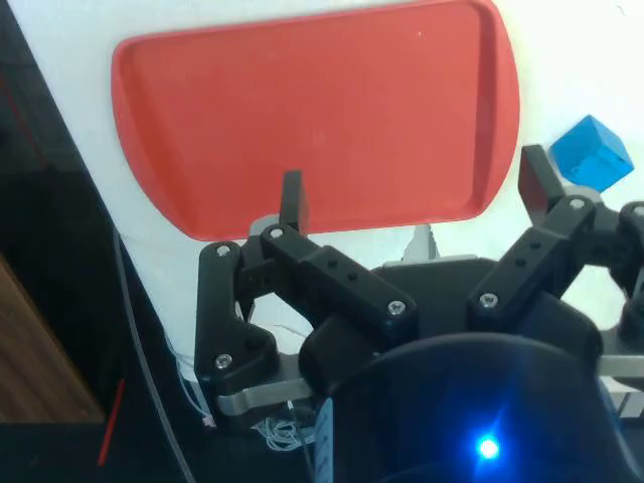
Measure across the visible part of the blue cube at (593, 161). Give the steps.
Actual span: about 6.9 cm
Edge pixels: (568, 130), (612, 184)
Span in pixels = sqrt((612 - 568)^2 + (184 - 130)^2) = 70 px
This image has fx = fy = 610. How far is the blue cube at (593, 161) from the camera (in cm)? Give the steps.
Depth = focal length * actual span / span in pixels = 610 * 6.9 / 70 = 60.1 cm
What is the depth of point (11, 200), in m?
1.37
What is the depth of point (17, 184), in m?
1.39
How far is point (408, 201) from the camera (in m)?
0.70
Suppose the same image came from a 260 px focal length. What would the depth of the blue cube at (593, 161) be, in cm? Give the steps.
Depth = focal length * actual span / span in pixels = 260 * 6.9 / 70 = 25.6 cm
